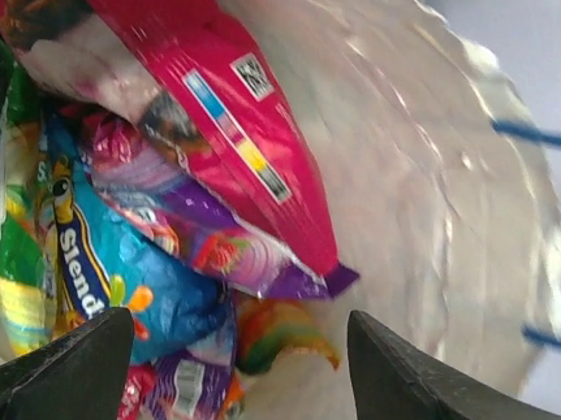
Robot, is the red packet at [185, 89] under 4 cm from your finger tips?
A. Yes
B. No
B. No
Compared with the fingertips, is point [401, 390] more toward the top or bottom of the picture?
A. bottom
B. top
A. bottom
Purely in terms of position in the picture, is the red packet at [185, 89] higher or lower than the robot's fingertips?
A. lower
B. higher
B. higher
